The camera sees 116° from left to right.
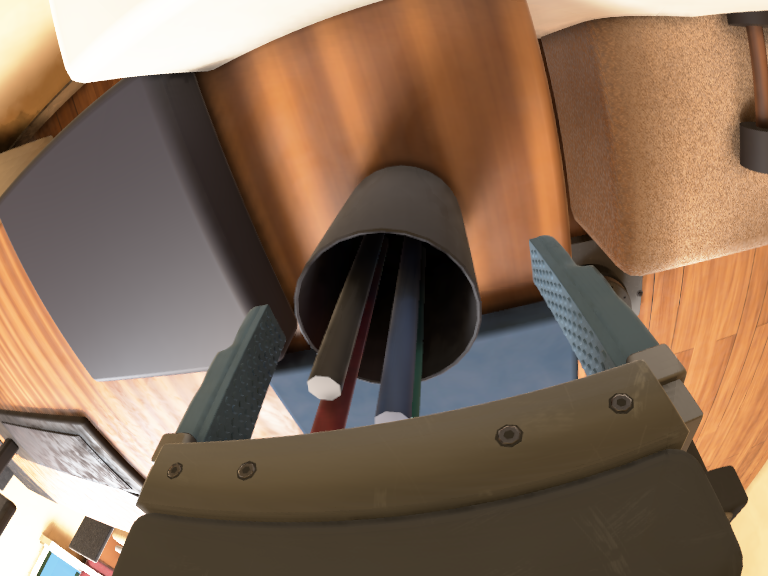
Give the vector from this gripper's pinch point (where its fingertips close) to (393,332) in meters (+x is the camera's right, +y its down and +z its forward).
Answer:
(-0.002, 0.015, -0.008)

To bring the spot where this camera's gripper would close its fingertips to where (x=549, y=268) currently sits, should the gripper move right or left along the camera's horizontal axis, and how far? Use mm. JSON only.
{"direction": "right", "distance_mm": 50}

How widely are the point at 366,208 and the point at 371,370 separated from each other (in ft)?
0.289

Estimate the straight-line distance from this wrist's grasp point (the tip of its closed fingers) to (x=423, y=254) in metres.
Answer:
0.117

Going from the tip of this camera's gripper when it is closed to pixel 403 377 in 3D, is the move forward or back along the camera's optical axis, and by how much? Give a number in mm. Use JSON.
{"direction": "back", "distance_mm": 32}

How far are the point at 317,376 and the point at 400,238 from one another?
0.624 ft

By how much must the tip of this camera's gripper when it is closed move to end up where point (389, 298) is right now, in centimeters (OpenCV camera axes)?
(-0.2, 0.6, 11.8)

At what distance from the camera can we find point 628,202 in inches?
23.94

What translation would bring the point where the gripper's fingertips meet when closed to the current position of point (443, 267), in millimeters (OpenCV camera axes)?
(39, -17, 128)

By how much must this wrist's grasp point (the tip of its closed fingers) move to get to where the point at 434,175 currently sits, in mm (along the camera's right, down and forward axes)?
(30, -82, 107)

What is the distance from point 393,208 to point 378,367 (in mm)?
89

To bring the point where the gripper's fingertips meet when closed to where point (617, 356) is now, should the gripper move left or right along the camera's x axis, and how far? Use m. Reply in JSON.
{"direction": "right", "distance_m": 0.050}

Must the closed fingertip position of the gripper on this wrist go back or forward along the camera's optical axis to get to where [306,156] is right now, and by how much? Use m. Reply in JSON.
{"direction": "forward", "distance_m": 0.116}

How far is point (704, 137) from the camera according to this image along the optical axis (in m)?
0.497

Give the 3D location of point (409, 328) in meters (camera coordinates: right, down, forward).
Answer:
(0.010, 0.016, 0.147)

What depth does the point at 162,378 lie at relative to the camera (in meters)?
0.428

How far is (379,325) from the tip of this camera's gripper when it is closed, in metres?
0.092

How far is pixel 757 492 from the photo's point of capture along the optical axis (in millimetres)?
1670

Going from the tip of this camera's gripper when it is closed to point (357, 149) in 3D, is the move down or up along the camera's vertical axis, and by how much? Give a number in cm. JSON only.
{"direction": "up", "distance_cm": 10.3}

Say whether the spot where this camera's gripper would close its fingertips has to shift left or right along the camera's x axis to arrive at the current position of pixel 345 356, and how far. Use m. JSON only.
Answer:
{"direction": "left", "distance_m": 0.020}
